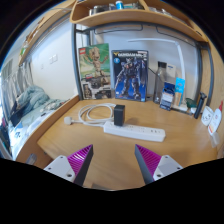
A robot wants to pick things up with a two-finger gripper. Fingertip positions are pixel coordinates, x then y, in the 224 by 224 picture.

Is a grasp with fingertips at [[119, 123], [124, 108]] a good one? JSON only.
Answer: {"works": true}

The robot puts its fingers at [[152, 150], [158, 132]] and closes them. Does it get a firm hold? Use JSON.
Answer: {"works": false, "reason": "off_balance"}

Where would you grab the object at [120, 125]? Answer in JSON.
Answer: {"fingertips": [[111, 118], [128, 113]]}

